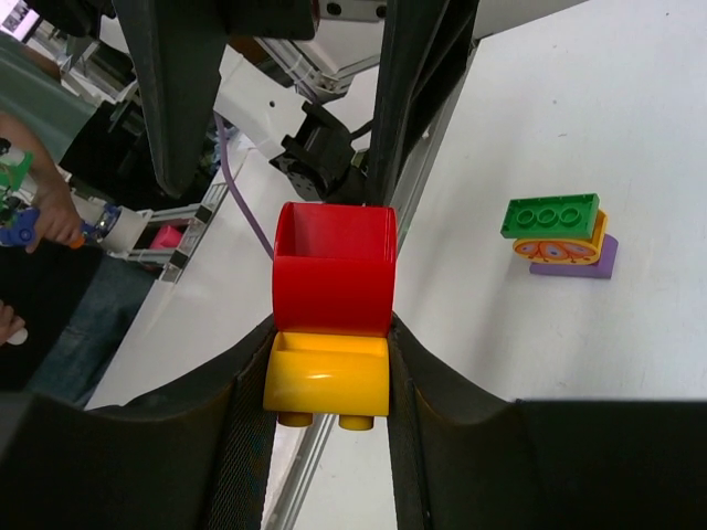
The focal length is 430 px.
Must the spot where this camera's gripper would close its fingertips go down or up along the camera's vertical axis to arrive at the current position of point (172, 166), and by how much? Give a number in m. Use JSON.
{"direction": "up", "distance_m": 0.053}

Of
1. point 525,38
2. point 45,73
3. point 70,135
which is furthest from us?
point 45,73

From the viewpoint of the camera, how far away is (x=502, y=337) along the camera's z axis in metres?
0.369

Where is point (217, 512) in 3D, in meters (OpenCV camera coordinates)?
(-0.024, 0.042, 0.074)

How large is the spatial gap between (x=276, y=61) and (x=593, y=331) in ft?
2.306

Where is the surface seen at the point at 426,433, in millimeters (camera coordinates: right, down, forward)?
(11, 24, 63)

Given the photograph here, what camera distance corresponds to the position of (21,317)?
0.853 meters

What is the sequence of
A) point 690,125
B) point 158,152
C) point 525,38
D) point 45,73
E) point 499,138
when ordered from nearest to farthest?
1. point 158,152
2. point 690,125
3. point 499,138
4. point 525,38
5. point 45,73

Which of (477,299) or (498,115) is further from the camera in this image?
(498,115)

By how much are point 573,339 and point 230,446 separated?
0.318 m

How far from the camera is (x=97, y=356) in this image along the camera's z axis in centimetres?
95.4

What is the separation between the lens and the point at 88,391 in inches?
37.14

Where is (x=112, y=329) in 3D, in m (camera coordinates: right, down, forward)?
(-0.550, 0.132, 0.978)

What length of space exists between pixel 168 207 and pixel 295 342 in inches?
95.84

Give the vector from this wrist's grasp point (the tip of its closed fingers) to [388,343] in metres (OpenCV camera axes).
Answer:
(0.016, 0.003, -0.030)

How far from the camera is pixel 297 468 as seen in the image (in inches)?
17.39

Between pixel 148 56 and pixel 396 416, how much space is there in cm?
12.9

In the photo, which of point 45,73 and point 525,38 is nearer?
point 525,38

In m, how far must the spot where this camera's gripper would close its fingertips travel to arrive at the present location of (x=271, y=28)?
0.123

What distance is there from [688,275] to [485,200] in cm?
19.7

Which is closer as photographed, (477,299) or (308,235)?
(308,235)

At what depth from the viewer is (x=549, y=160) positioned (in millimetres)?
426

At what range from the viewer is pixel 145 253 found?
0.997 meters

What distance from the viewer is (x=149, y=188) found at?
2222mm

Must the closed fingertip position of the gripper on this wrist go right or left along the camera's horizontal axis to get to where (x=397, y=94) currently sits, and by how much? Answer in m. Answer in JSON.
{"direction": "right", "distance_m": 0.019}

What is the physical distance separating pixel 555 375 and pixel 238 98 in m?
0.380

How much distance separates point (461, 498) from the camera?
0.056 meters
